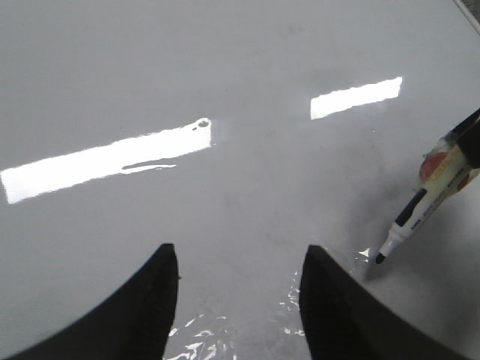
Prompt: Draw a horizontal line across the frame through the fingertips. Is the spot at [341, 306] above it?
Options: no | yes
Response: no

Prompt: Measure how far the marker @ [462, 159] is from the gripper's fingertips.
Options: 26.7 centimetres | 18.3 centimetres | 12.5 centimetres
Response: 18.3 centimetres

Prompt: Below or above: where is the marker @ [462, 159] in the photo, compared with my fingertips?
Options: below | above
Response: above

